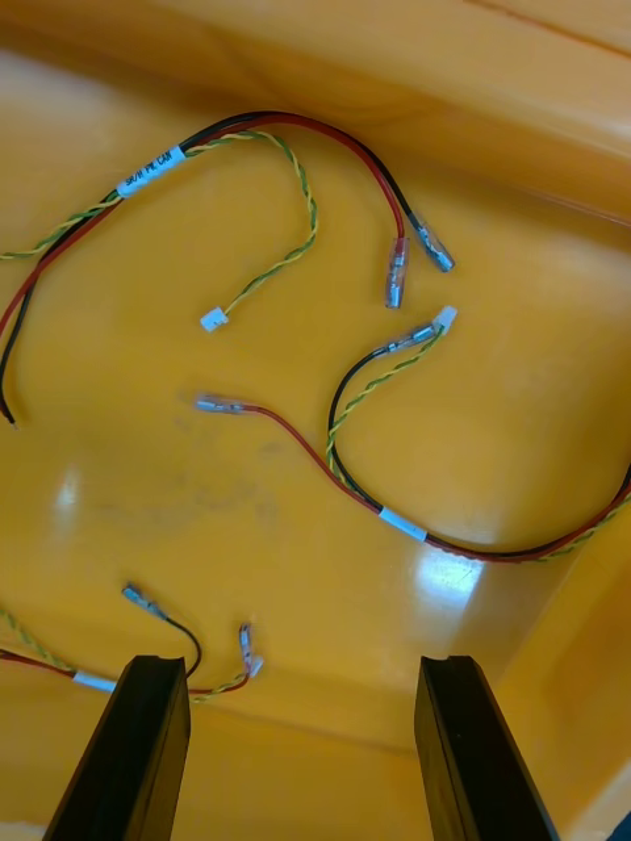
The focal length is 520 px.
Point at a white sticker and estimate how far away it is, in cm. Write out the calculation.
Pixel: (176, 155)
Edge pixels: (118, 193), (182, 151)
Span in pixels = sqrt((182 - 118)^2 + (193 - 151)^2) = 77 px
Actual span ≈ 2.4 cm
Distance from the camera = focal length * actual span / span in pixels = 520 * 2.4 / 77 = 16.2 cm
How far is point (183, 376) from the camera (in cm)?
18.8
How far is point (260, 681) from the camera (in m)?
0.253
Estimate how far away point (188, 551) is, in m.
0.221
